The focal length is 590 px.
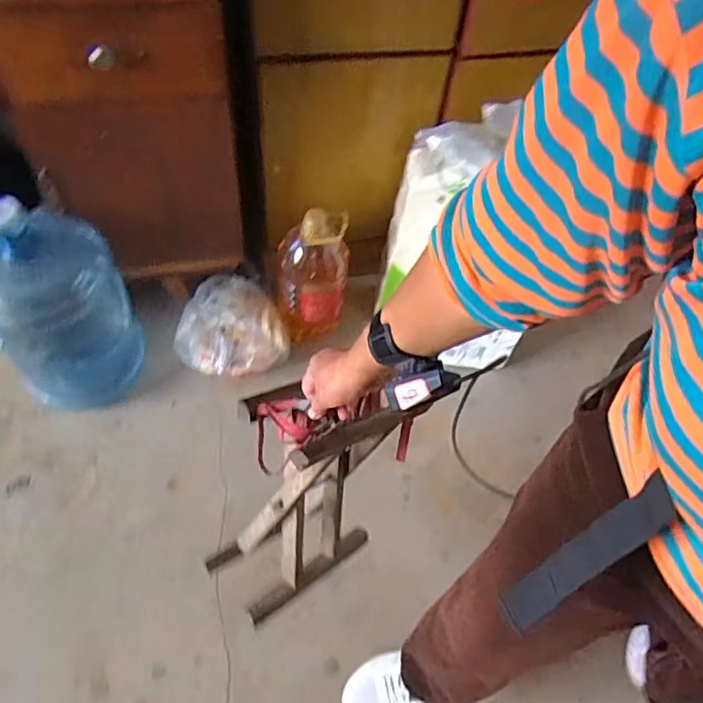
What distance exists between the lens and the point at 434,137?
100.8 centimetres

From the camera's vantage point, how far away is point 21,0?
2.695 feet

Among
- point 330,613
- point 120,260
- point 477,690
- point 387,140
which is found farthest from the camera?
point 120,260

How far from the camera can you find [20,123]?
103.2cm

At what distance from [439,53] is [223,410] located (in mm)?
843

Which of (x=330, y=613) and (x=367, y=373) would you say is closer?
(x=367, y=373)

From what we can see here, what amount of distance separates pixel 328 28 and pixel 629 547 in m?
0.936

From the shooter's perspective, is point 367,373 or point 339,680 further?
point 339,680

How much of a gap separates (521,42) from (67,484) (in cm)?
124.1

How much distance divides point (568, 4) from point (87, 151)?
3.078ft

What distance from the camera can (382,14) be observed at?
3.256ft

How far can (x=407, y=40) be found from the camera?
108.5 cm

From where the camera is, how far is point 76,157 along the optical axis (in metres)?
1.131

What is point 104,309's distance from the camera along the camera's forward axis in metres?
1.175

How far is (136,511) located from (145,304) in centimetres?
46.6

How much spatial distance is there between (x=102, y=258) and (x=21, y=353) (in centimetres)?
23.4

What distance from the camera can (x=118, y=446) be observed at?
128.1cm

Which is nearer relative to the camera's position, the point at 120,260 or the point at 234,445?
the point at 234,445

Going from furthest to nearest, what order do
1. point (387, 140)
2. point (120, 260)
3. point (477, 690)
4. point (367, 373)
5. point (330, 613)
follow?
1. point (120, 260)
2. point (387, 140)
3. point (330, 613)
4. point (477, 690)
5. point (367, 373)

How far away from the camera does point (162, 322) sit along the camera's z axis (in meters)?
1.380

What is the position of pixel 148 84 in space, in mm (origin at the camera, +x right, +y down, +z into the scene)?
(-340, -447, 983)

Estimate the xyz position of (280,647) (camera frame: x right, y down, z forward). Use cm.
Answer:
(-12.8, 52.9, 104.7)

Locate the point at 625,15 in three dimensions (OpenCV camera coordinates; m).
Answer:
(0.108, -0.132, 0.231)
